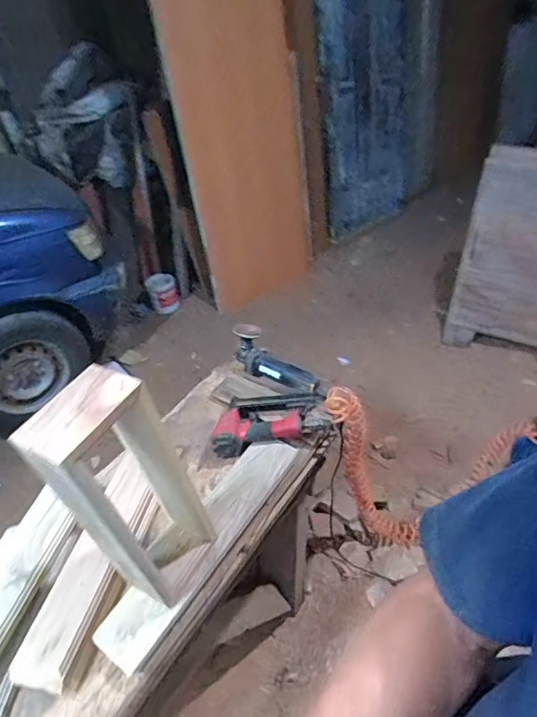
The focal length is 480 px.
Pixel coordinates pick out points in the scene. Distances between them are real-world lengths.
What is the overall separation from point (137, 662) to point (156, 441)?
15.41 inches

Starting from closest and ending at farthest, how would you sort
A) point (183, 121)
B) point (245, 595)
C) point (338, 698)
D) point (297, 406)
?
point (338, 698) < point (297, 406) < point (245, 595) < point (183, 121)

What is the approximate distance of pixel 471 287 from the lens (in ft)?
8.152

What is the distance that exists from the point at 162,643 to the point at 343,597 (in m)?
0.771

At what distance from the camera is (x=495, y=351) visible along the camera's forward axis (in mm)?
2482

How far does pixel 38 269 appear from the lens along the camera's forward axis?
2167 millimetres

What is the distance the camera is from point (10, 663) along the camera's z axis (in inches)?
31.40

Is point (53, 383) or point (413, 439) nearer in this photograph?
point (413, 439)

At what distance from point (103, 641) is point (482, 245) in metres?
2.356

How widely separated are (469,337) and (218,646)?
6.749 feet

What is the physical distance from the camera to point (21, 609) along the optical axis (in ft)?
2.764

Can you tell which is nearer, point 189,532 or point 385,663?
point 385,663

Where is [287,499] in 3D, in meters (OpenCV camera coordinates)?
(0.041, 0.307, 1.052)

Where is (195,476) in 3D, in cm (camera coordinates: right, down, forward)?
(-16.2, 26.2, 107.5)

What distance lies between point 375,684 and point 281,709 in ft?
3.709

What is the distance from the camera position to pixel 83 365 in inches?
96.70

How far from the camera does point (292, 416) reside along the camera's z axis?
1111 mm

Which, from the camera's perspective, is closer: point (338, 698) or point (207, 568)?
point (338, 698)

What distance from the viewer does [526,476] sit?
31.2cm

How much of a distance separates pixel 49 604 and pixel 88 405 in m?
0.457

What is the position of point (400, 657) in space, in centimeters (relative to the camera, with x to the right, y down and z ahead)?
(9.9, 22.4, 36.1)

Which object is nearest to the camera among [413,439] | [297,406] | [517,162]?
[297,406]

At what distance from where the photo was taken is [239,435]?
107.1 centimetres
